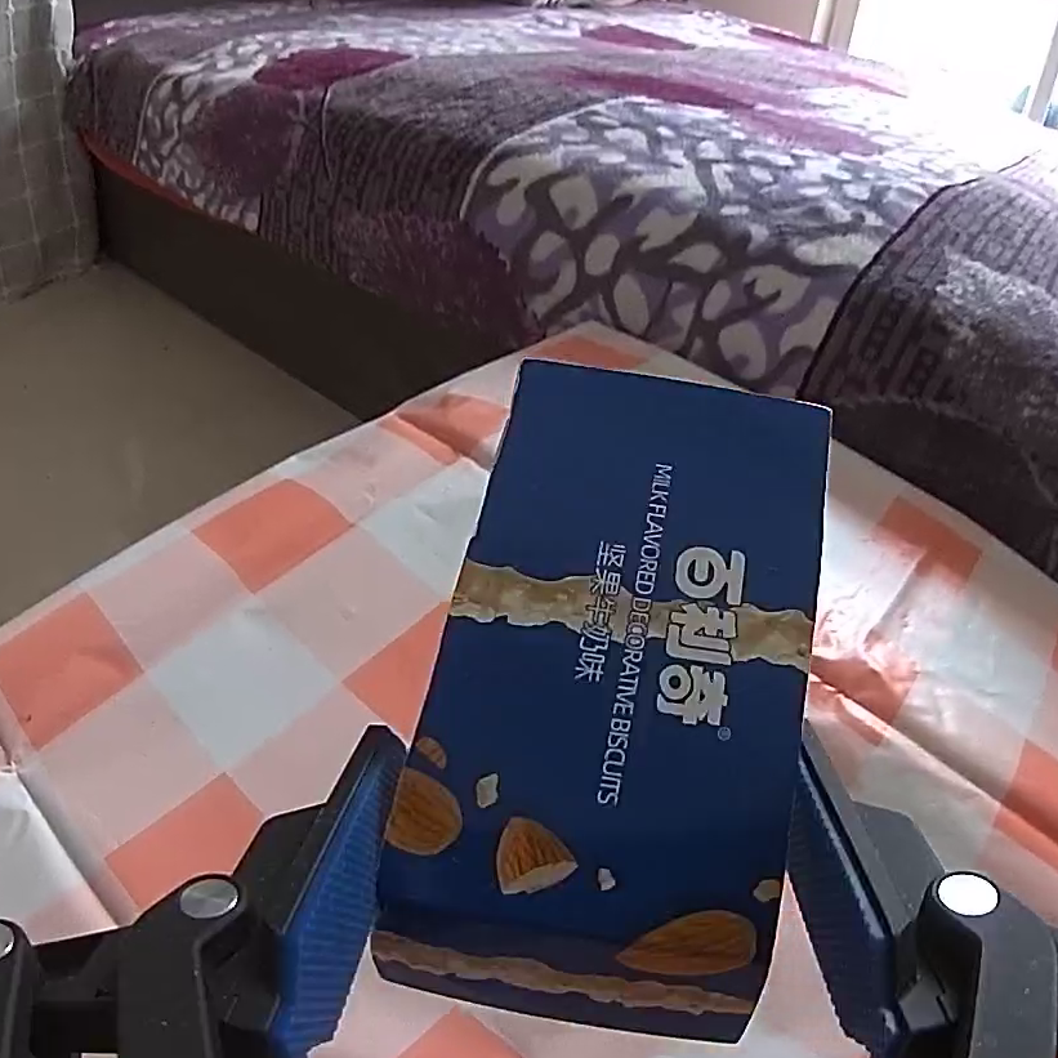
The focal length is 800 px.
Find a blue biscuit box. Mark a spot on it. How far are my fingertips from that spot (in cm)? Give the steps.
Where the fingertips would meet: pixel (587, 755), depth ≈ 13.1 cm
Blue biscuit box: pixel (593, 797), depth ≈ 10.2 cm
Forward = object depth − fingertip depth = 10.2 − 13.1 = -2.9 cm
Right of the fingertips ≈ 0.1 cm
Down from the fingertips ≈ -0.2 cm
Distance = √(forward² + right² + down²) = √((-2.9)² + 0.1² + (-0.2)²) = 2.9 cm
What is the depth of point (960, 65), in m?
1.934
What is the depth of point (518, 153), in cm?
53.4
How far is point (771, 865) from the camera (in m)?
0.097
